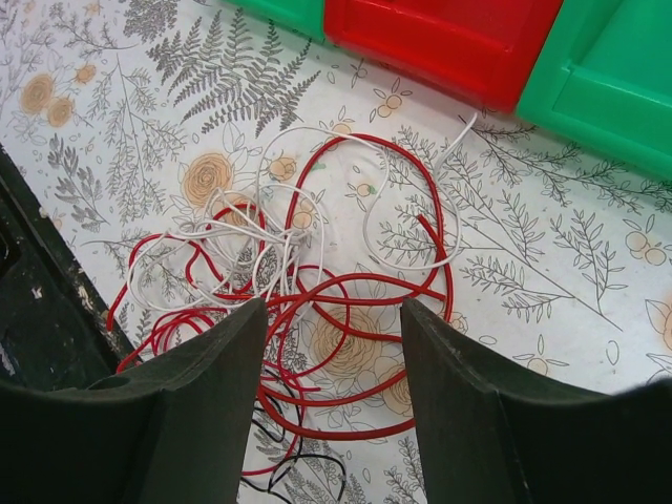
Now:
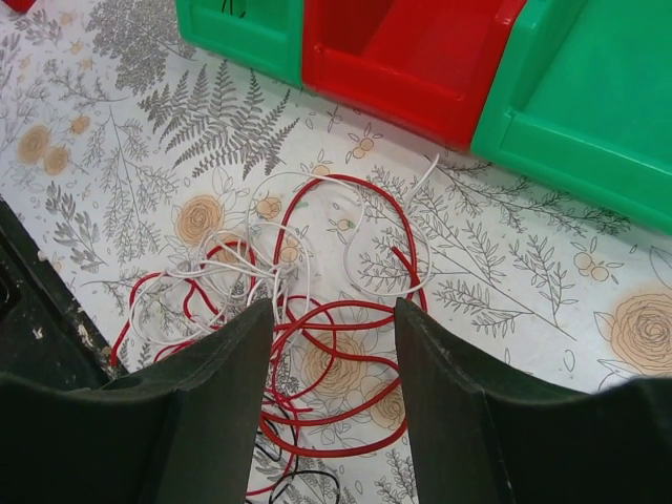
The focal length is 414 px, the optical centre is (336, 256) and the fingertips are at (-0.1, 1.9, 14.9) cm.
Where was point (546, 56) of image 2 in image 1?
[615, 1]
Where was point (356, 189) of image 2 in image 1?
[380, 151]
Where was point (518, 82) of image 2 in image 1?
[584, 26]
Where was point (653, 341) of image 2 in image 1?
out of view
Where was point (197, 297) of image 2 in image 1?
[202, 262]
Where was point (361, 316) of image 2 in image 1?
[378, 291]
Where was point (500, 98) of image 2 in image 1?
[558, 49]
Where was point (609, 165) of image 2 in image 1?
out of view
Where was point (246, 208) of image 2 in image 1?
[257, 168]
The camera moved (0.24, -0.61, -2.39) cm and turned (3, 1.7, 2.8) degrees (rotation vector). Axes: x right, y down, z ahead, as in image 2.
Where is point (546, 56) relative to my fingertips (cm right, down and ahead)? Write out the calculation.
In image 1: (615, 1)
Lens distortion: small
Corrected for the turn = (615, 1) rotated by (-3, -1.7, -2.8) degrees = (578, 22)
Parallax in y = 22 - 56 = -34 px
Pixels from centre = 22 - 256 = -234 px
Depth = (focal length · move down - pixels from centre · move ahead) / parallax = (414 · (-0.61) - (-234) · (-2.39)) / (-34) = (-252.54 - 559.26) / (-34) = -811.8 / (-34) = 23.9 cm
Right of the camera ≈ 12.3 cm
Down from the camera ≈ -11.7 cm
Offset = (right, down, depth) - fingertips = (12.3, -11.7, 23.9) - (-0.1, 1.9, 14.9) = (12.4, -13.6, 9.0) cm
Between the fingers? no
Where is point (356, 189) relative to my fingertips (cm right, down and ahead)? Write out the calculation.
In image 1: (380, 151)
Lens distortion: small
Corrected for the turn = (380, 151) rotated by (-3, -1.7, -2.8) degrees = (363, 172)
Parallax in y = 172 - 189 = -17 px
Pixels from centre = 172 - 256 = -84 px
Depth = (focal length · move down - pixels from centre · move ahead) / parallax = (414 · (-0.61) - (-84) · (-2.39)) / (-17) = (-252.54 - 200.76) / (-17) = -453.3 / (-17) = 26.7 cm
Right of the camera = (x - centre x) · depth / focal length = (356 - 336) · 26.7 / 414 = 1.3 cm
Down from the camera = (y - centre y) · depth / focal length = (189 - 256) · 26.7 / 414 = -4.3 cm
Offset = (right, down, depth) - fingertips = (1.3, -4.3, 26.7) - (-0.1, 1.9, 14.9) = (1.4, -6.2, 11.8) cm
Between the fingers? no
